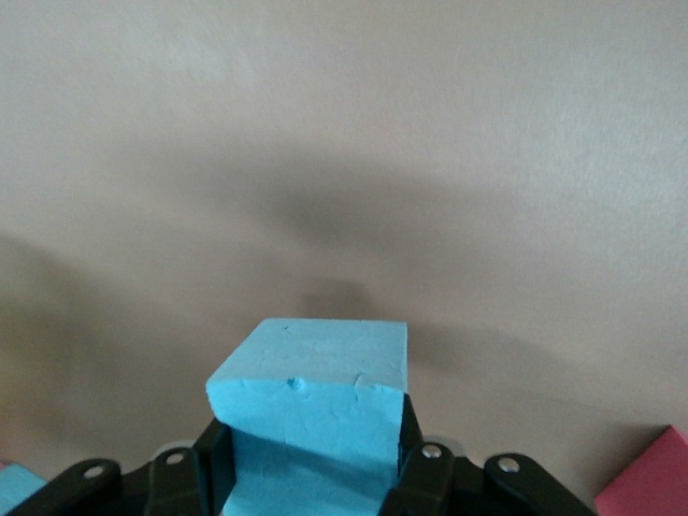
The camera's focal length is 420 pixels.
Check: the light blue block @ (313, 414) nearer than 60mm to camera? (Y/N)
N
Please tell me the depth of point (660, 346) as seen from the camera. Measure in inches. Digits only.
8.0
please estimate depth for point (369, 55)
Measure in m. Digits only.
0.215
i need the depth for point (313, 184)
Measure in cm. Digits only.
23.6
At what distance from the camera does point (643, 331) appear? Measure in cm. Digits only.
20.4
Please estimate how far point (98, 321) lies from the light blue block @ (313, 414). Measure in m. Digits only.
0.248
